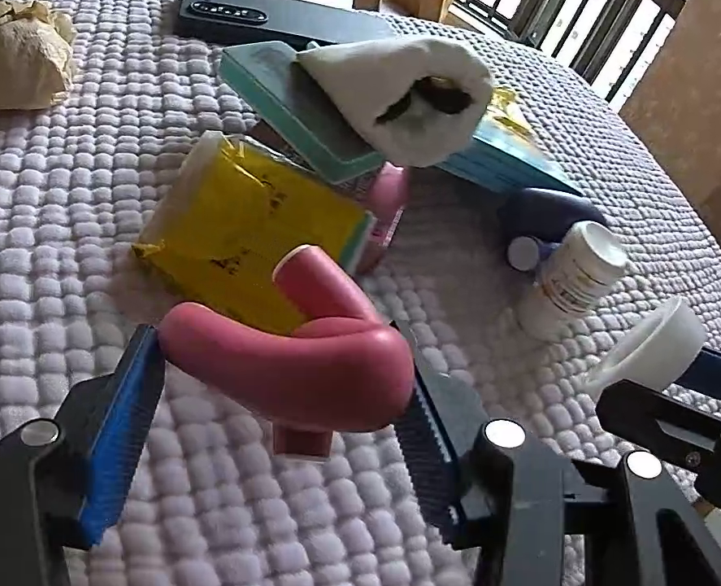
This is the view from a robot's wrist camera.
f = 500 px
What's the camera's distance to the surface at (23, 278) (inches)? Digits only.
5.7
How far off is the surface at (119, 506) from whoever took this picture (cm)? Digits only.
7.5
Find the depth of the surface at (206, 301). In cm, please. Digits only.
15.9
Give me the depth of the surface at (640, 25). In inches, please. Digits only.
49.9
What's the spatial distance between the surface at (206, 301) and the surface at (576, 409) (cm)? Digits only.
16.6
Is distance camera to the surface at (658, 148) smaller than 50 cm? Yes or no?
No
